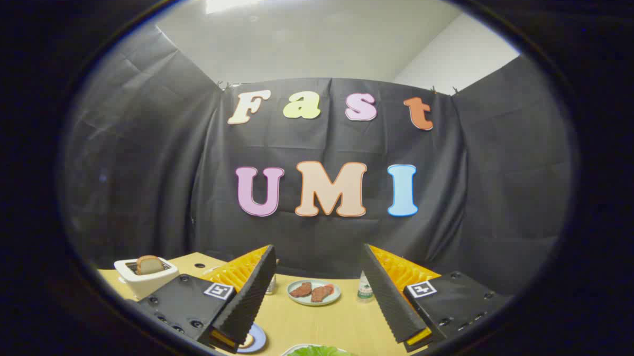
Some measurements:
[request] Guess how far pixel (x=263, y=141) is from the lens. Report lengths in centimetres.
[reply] Estimated at 99.5 centimetres.
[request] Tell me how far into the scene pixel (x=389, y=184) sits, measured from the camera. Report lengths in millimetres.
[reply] 835 millimetres, roughly.
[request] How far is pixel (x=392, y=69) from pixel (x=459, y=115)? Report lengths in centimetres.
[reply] Best guess: 173.0 centimetres.
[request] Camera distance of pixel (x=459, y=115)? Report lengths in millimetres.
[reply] It's 811 millimetres away.
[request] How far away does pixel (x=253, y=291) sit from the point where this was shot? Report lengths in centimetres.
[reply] Depth: 7.5 centimetres.
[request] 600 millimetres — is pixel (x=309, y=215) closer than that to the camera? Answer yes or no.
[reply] No.
